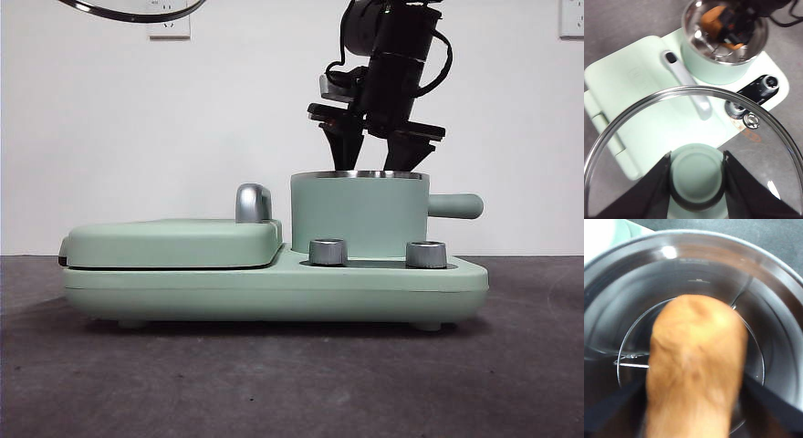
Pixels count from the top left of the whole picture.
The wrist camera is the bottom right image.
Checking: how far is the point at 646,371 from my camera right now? 13.6 cm
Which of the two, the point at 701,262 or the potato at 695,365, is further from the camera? The point at 701,262
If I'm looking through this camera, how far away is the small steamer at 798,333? 10.8 cm
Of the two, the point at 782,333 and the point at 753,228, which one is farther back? The point at 753,228
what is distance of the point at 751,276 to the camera 11.5 cm
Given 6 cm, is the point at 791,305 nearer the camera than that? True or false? False
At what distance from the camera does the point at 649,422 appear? 8.6 cm
